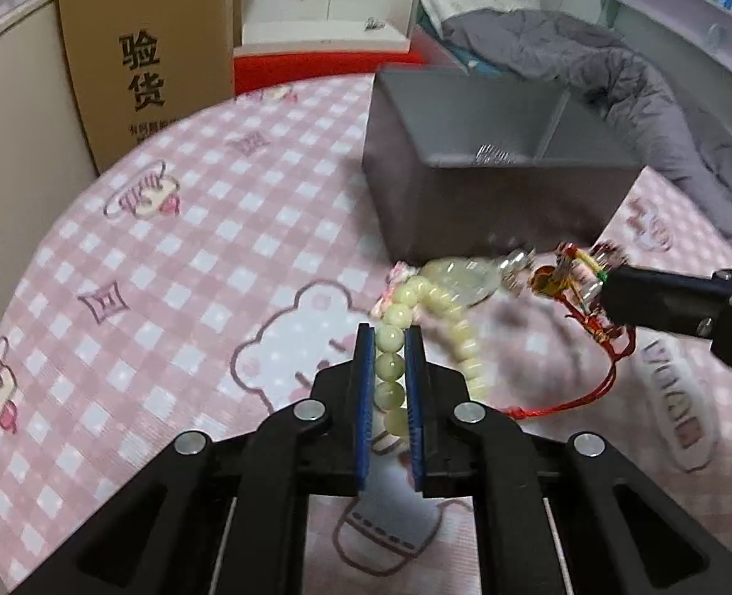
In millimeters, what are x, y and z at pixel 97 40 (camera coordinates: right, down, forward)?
(-673, -579, 611)

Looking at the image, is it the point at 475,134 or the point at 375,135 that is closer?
the point at 375,135

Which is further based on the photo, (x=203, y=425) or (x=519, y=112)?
(x=519, y=112)

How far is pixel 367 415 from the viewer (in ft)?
0.285

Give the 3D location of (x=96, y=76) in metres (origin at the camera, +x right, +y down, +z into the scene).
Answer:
(-0.707, -0.521, 0.691)

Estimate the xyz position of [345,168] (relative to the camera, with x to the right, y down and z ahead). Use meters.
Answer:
(-0.013, -0.082, 0.238)

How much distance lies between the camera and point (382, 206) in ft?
0.667

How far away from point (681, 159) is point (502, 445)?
88.4cm

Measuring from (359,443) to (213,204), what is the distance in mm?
176

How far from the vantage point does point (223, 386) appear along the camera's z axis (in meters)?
0.151

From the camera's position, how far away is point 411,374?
0.323 ft

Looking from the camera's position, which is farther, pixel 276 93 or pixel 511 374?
pixel 276 93

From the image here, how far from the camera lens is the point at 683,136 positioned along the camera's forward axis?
63.4 centimetres

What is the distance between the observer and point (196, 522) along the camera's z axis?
0.058 metres

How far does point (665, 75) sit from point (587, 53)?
41.7cm

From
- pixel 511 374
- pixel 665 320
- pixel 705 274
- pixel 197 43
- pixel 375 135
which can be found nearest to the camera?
pixel 665 320

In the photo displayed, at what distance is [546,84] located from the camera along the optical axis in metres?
0.216

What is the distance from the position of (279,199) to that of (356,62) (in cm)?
126.1

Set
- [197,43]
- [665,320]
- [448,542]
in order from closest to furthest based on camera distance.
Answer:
[665,320] → [448,542] → [197,43]

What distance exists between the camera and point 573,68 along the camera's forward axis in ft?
3.085

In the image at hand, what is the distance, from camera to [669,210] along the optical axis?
265mm

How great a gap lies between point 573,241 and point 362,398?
0.611 ft

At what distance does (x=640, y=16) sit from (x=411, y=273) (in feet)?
7.487
